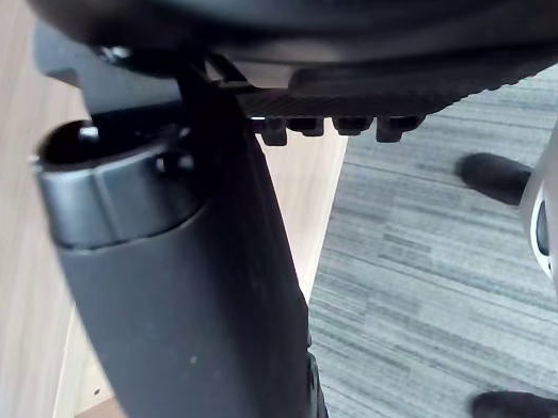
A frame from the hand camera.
1. Given the spot at x=299, y=379 and the spot at x=381, y=400, return the one farther from the camera. Use a full sentence.
Depth comparison of the spot at x=299, y=379 and the spot at x=381, y=400: the farther is the spot at x=381, y=400.
2. Is distance camera to the spot at x=268, y=82 smaller than 13 cm?
yes
3. Camera-to-spot at x=3, y=49 range? Answer in cm. Round it. Tell me briefly.
The depth of the spot at x=3, y=49 is 32 cm.
4. Now find how far the spot at x=381, y=400 is from the spot at x=11, y=388. Answer in cm. Round it. Use a full sentence.
A string stretched from the spot at x=11, y=388 to the spot at x=381, y=400 would measure 58 cm.
5. How far does the camera sit from the spot at x=11, y=388? Answer in cm. Round it. Use a full sentence.
Measured from the camera, the spot at x=11, y=388 is 31 cm away.
6. How far does the spot at x=261, y=129 lie from the point of view of this shot? Answer in cm. Round it. Use a full sentence.
The photo places the spot at x=261, y=129 at a depth of 12 cm.
7. does the spot at x=351, y=155 exceed 30 cm in distance from the camera
yes
